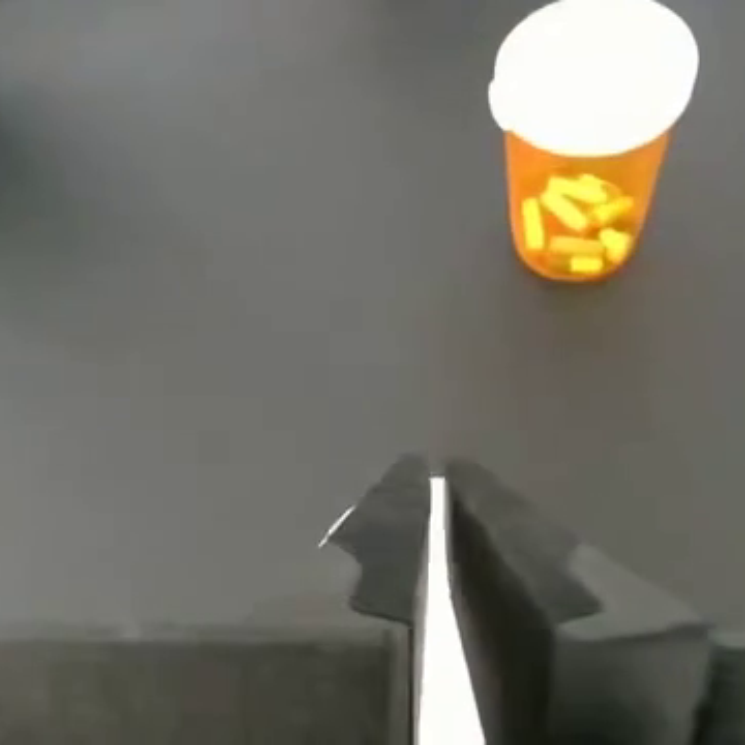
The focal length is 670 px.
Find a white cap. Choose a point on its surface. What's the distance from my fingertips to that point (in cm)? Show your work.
Where the fingertips would meet: at (430, 496), depth ≈ 11.0 cm
White cap: at (590, 92), depth ≈ 15.6 cm
Ahead = object depth - fingertip depth = 15.6 - 11.0 = 4.6 cm
Right of the fingertips ≈ 4.2 cm
Down from the fingertips ≈ -8.6 cm
Total distance = √(ahead² + right² + down²) = √(4.6² + 4.2² + (-8.6)²) = 10.6 cm
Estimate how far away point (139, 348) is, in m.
0.229
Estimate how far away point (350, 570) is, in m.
0.068
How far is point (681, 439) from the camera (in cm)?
18.1
